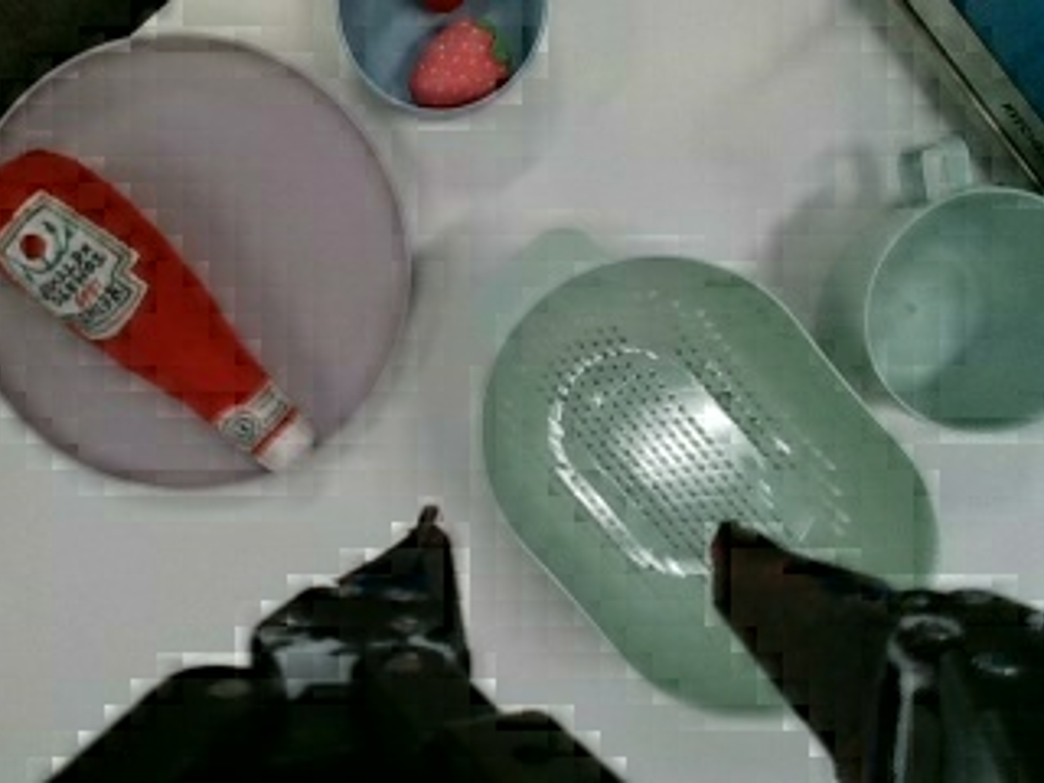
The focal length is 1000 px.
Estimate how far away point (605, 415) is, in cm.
56.3
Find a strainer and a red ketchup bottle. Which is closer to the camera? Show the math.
Strainer: at (696, 474), depth ≈ 56.4 cm
Red ketchup bottle: at (135, 308), depth ≈ 50.6 cm
Compare the depths: 50.6 < 56.4
Closer: red ketchup bottle
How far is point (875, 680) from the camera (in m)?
0.126
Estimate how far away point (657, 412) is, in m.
0.564
